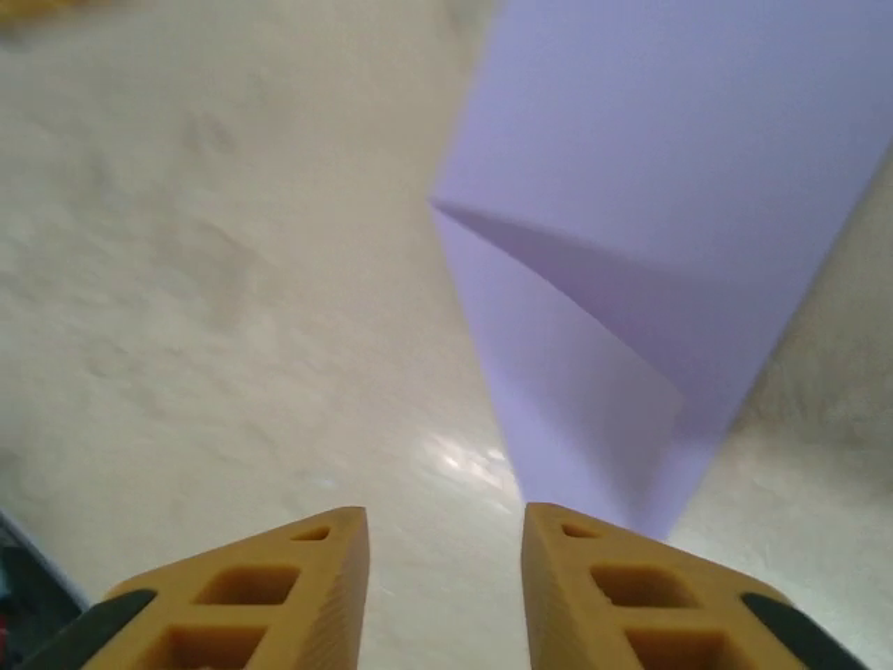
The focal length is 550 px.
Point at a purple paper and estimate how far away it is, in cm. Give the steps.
Pixel: (659, 168)
Endpoints: (449, 156), (807, 286)
Size in the image = √((807 − 449)² + (286 − 156)²) = 381 px
Actual size ≈ 9.8 cm
Depth = focal length × actual size ÷ size in the image = 550 × 9.8 ÷ 381 = 14.1 cm
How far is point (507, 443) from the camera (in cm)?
15.9
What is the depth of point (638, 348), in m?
0.138
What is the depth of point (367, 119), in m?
0.177
